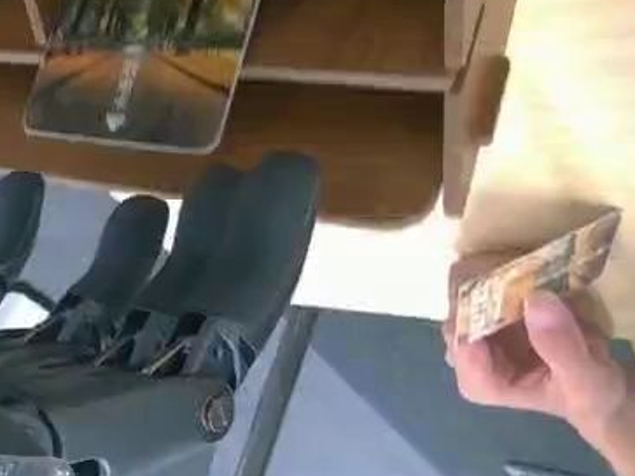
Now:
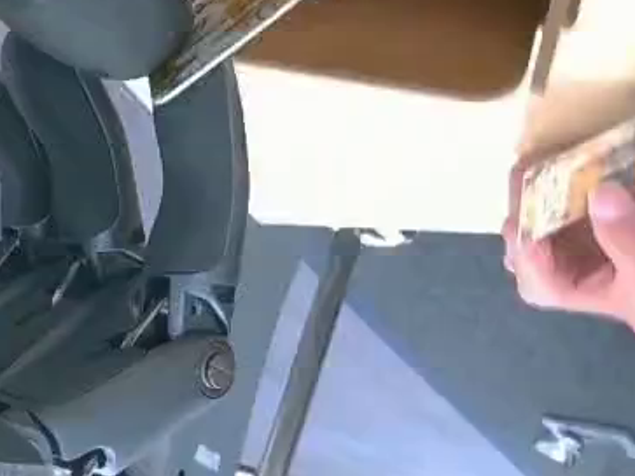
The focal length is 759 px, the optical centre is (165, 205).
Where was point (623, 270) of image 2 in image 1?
[557, 371]
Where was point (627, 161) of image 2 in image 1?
[559, 272]
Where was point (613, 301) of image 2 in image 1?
[548, 399]
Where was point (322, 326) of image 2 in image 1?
[287, 373]
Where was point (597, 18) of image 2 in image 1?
[525, 142]
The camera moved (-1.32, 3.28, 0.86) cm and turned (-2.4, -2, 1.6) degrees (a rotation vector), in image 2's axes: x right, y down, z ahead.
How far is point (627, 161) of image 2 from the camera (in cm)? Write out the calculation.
Match in image 1: (559, 272)
Lens distortion: small
Corrected for the turn = (559, 272) rotated by (2.4, 2, -1.6) degrees = (594, 229)
Disparity in y = 229 - 161 = 68 px
Pixels from centre = 229 - 205 = 24 px
Depth = (focal length * move down - pixels from centre * move ahead) / disparity = (759 * 3.28 - 24 * 0.86) / 68 = (2489.52 - 20.64) / 68 = 2468.88 / 68 = 36.3 cm
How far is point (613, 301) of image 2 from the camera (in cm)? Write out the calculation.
Match in image 1: (548, 399)
Lens distortion: small
Corrected for the turn = (548, 399) rotated by (2.4, 2, -1.6) degrees = (583, 358)
Disparity in y = 358 - 301 = 57 px
Pixels from centre = 358 - 205 = 153 px
Depth = (focal length * move down - pixels from centre * move ahead) / disparity = (759 * 3.28 - 153 * 0.86) / 57 = (2489.52 - 131.58) / 57 = 2357.94 / 57 = 41.4 cm
